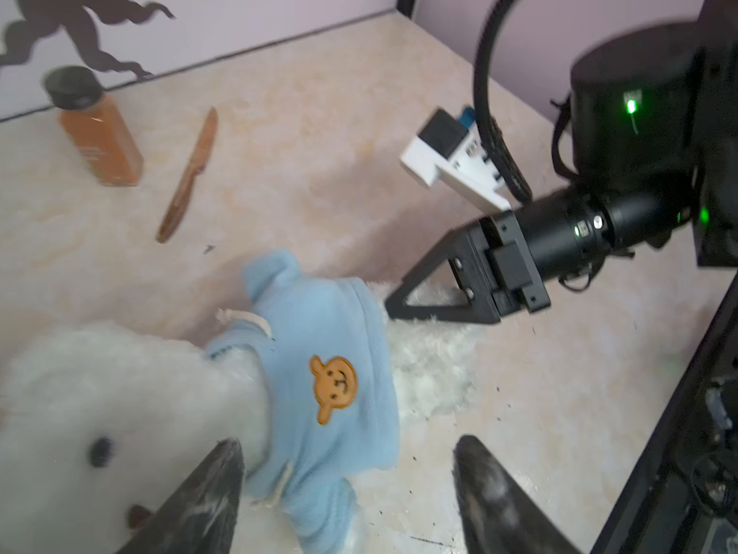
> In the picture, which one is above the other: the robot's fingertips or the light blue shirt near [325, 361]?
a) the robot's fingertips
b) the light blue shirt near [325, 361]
b) the light blue shirt near [325, 361]
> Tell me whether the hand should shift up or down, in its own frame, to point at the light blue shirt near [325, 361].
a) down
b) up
a) down
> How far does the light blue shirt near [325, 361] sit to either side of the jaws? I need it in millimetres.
11 millimetres left.
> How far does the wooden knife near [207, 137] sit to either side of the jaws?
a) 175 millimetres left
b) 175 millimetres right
a) 175 millimetres left
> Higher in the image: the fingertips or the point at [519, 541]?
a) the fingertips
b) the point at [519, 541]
a) the fingertips
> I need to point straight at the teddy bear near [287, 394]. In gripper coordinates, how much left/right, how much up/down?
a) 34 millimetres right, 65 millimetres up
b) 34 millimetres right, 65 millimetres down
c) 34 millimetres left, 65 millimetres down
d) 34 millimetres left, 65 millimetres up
c) 34 millimetres left, 65 millimetres down
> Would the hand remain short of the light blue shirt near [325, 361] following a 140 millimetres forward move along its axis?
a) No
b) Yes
a) No
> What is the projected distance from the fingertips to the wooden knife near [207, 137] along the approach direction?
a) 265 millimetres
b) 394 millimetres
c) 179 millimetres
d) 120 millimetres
b) 394 millimetres
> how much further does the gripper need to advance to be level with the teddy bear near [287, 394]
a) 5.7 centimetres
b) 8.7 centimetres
b) 8.7 centimetres
